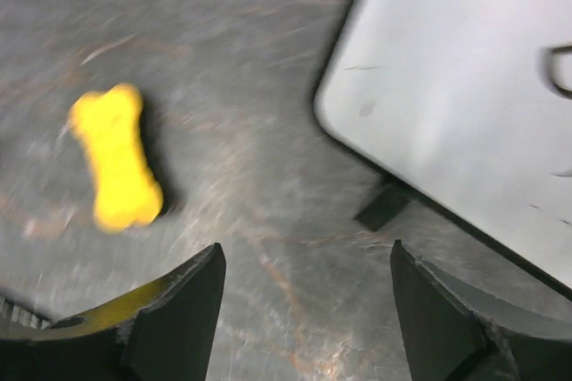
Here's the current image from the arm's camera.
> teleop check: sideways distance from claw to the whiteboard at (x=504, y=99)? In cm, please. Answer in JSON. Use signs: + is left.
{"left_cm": -7.0}
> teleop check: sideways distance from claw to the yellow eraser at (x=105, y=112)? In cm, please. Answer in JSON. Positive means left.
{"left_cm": 10.5}
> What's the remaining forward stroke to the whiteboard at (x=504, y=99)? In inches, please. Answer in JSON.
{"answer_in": 1.3}
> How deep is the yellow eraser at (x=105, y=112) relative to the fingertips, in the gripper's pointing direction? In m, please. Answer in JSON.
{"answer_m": 0.079}
